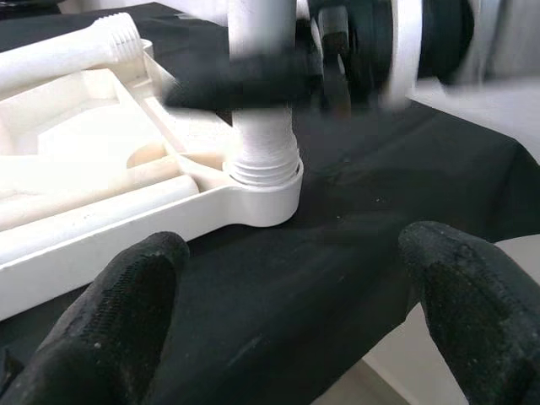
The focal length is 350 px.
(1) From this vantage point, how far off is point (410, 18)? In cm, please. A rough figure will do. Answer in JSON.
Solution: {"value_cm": 11}
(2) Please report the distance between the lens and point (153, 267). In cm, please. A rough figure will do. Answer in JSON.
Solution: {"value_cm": 7}
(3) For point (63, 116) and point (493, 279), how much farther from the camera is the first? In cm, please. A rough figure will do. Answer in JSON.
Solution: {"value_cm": 23}
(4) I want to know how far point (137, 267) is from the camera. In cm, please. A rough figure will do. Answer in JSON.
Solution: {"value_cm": 6}
